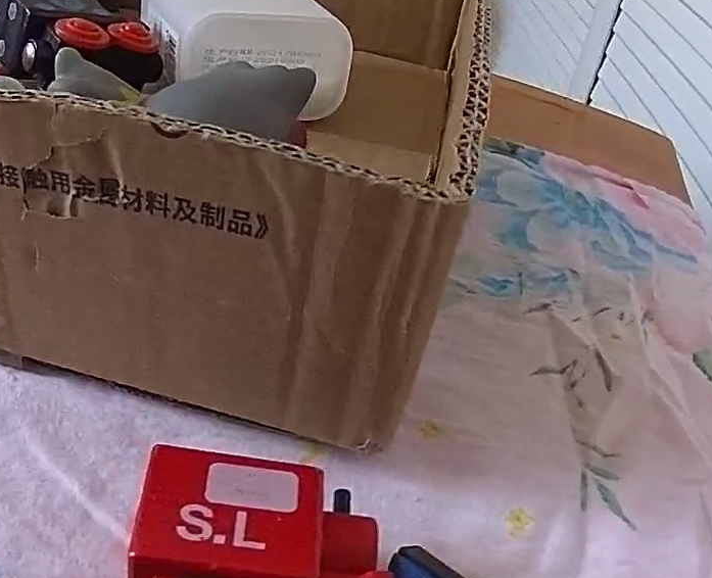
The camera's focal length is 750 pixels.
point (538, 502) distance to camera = 7in.
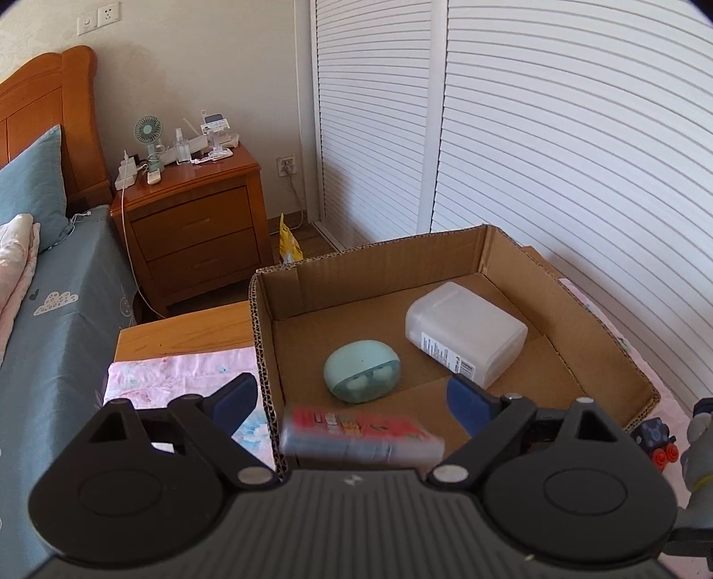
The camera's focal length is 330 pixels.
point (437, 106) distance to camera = 23in.
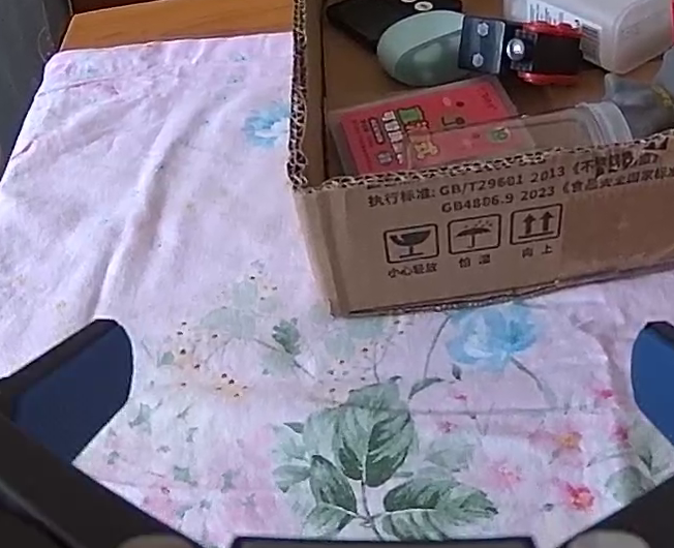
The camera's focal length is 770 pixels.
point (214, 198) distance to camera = 15in.
